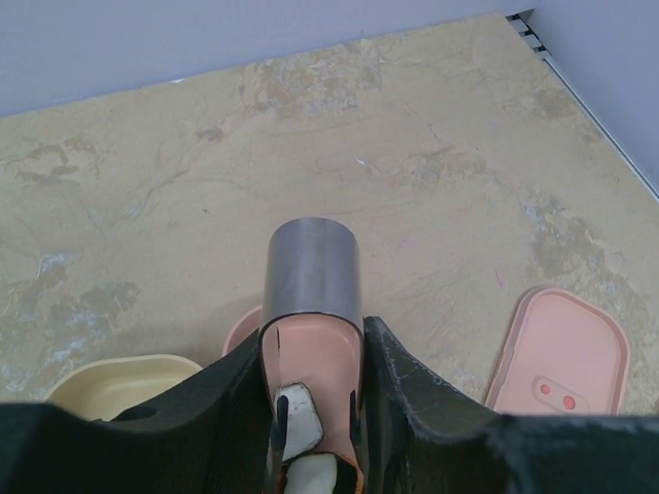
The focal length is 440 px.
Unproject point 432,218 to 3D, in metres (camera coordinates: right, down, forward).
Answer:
(0.093, -0.026, 0.396)

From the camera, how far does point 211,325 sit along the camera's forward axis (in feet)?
1.065

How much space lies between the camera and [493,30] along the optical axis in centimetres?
52.8

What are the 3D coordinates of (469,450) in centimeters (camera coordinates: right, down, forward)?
(1.3, 1.8, 3.9)

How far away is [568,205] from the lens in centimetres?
43.1

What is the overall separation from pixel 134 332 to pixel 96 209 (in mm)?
105

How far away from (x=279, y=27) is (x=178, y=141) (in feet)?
0.484

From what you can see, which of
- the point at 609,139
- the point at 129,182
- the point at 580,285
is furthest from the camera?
the point at 609,139

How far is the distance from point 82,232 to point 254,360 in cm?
28.9

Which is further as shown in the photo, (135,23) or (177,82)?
(177,82)

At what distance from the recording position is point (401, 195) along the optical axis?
15.81 inches

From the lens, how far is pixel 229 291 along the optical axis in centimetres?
33.8

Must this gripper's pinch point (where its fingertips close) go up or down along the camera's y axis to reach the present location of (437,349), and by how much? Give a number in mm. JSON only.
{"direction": "down", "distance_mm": 55}

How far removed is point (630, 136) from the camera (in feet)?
1.692

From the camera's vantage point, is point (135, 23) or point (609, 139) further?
point (609, 139)

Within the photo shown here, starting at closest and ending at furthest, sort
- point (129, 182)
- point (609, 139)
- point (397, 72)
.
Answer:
1. point (129, 182)
2. point (397, 72)
3. point (609, 139)

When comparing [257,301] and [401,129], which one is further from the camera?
[401,129]

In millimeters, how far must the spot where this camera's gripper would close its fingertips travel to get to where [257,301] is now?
197

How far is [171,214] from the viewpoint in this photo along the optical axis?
35.6 centimetres

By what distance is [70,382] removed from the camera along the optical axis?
0.850 ft

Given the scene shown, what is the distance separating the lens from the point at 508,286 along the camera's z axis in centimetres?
37.9

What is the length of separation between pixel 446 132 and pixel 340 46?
14.6cm

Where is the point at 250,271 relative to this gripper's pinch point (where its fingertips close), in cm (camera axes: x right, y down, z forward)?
(-5.9, -0.7, 19.9)

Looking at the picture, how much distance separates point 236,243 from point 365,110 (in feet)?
0.624

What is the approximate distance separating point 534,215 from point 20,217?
1.430ft

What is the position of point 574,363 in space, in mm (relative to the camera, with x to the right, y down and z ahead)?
(200, 95, 350)

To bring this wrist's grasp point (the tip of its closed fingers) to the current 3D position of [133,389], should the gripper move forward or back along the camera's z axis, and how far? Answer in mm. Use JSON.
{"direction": "forward", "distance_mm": 144}
